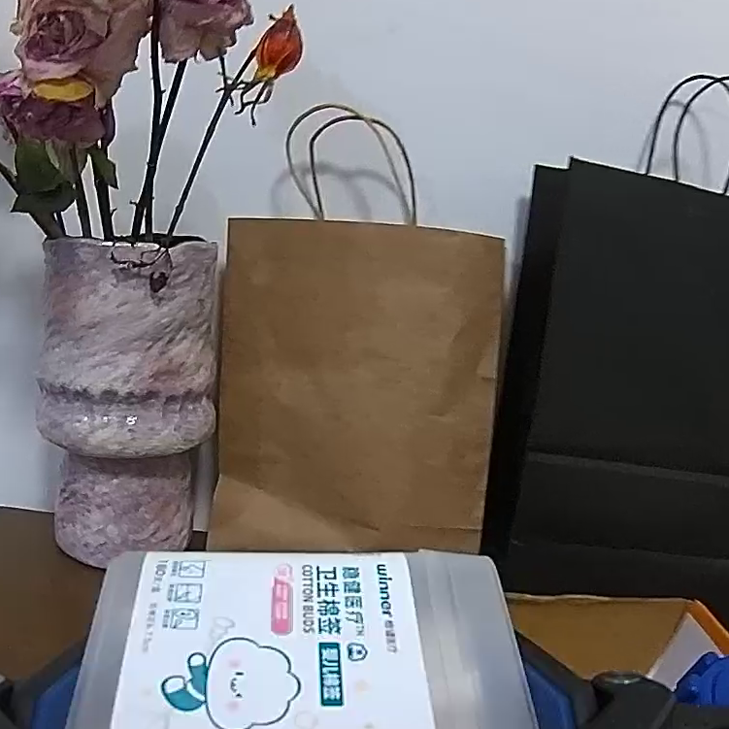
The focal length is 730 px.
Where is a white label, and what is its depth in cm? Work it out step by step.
Pixel: (274, 712)
Edge pixels: (115, 698), (429, 698)
Size in the image = 429 - 115 = 314 px
Actual size: about 4.4 cm
Depth = focal length * actual size / size in the image = 730 * 4.4 / 314 = 10.2 cm
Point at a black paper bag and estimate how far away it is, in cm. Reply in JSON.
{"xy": [684, 325], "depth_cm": 44.0}
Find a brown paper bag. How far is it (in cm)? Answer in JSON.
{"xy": [360, 334], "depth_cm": 51.0}
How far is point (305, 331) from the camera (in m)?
0.518
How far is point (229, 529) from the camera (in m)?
0.553
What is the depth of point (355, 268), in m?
0.502
